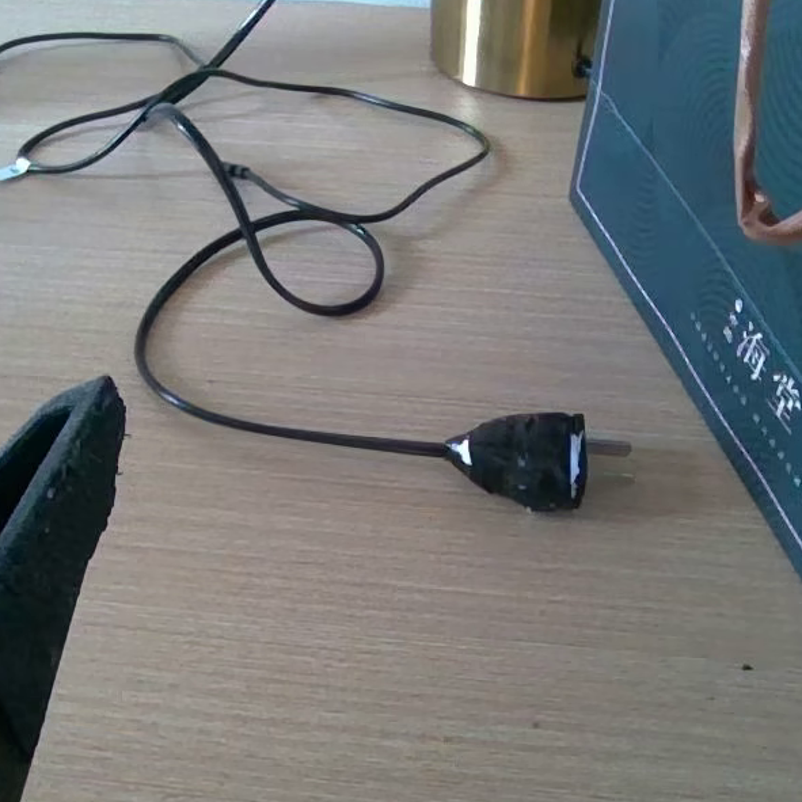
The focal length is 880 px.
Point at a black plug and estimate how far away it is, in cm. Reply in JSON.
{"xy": [521, 455], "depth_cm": 28.1}
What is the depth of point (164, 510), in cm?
28.7
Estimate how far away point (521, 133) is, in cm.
45.6
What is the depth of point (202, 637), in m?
0.26
